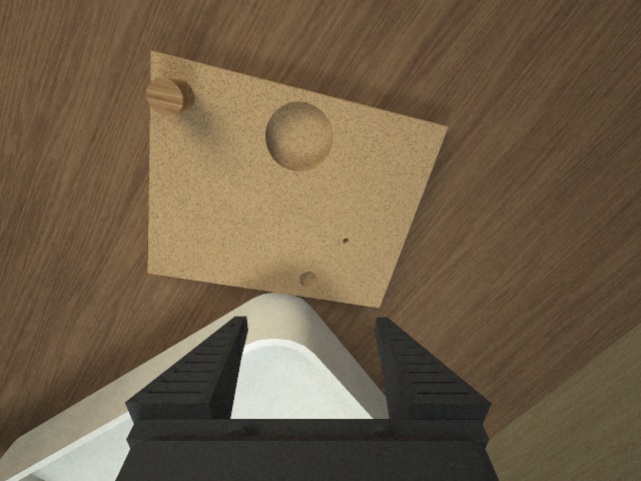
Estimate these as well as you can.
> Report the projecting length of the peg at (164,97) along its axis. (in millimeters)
23 millimeters
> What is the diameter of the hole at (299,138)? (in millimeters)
44 millimeters
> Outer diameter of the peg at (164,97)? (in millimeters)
19 millimeters
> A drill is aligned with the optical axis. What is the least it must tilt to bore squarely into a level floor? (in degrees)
26 degrees
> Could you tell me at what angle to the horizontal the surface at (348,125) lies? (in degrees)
0 degrees
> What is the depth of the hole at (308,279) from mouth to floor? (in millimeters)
3 millimeters
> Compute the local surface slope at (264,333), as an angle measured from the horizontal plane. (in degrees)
90 degrees
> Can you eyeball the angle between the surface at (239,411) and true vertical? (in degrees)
90 degrees
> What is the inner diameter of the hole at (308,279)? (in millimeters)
14 millimeters
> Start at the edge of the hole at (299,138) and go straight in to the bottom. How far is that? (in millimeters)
9 millimeters
